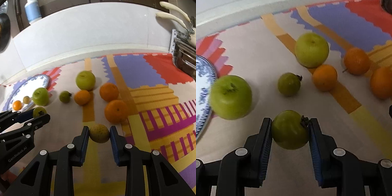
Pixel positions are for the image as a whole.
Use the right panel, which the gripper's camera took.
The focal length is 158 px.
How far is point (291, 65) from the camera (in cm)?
23.5
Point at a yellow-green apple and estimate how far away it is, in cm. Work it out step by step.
Pixel: (311, 49)
Edges: (295, 42), (327, 58)
Apparent size = sqrt((327 - 295)^2 + (58 - 42)^2) = 36 px
Real size ≈ 4.8 cm
Distance = focal length * real size / apparent size = 158 * 4.8 / 36 = 21.1 cm
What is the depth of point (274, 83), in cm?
21.2
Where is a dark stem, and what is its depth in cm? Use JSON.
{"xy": [305, 121], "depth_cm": 10.9}
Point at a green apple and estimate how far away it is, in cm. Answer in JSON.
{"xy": [230, 97], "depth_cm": 14.7}
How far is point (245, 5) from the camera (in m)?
0.30
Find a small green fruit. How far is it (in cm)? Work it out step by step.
Pixel: (288, 83)
Edges: (277, 81), (300, 88)
Apparent size = sqrt((300 - 277)^2 + (88 - 81)^2) = 24 px
Real size ≈ 2.8 cm
Distance = focal length * real size / apparent size = 158 * 2.8 / 24 = 18.4 cm
